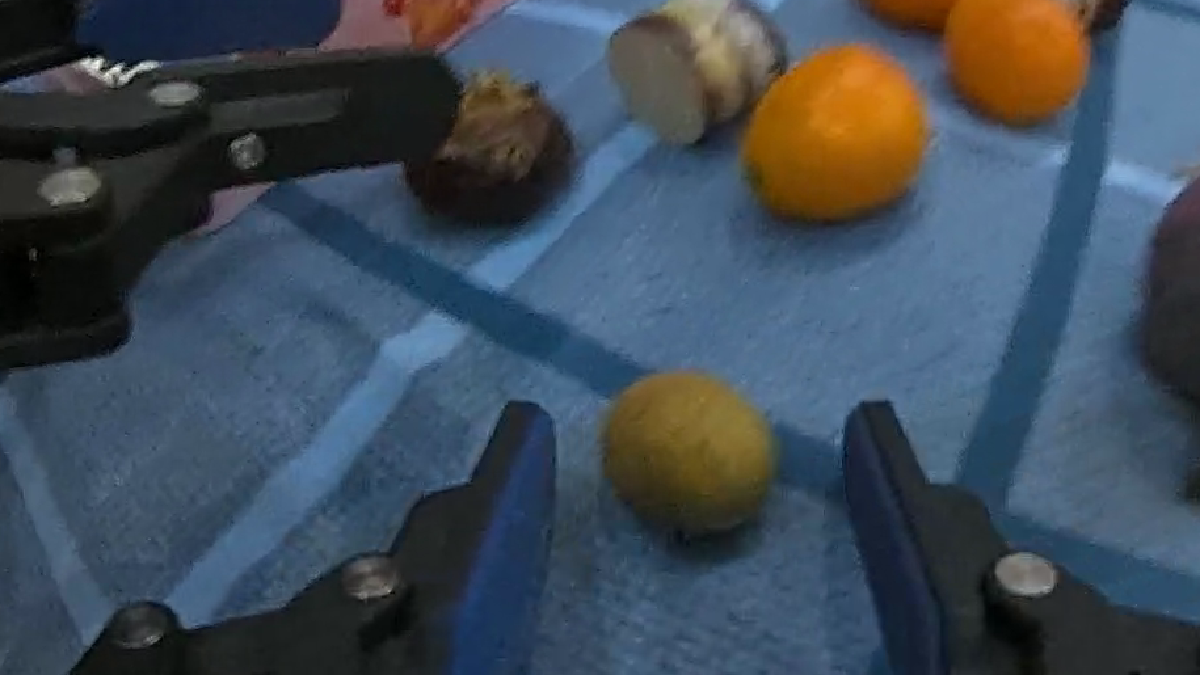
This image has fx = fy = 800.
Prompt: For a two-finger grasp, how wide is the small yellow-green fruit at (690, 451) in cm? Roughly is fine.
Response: 3 centimetres

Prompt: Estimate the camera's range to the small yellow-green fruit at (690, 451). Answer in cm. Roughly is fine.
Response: 11 centimetres

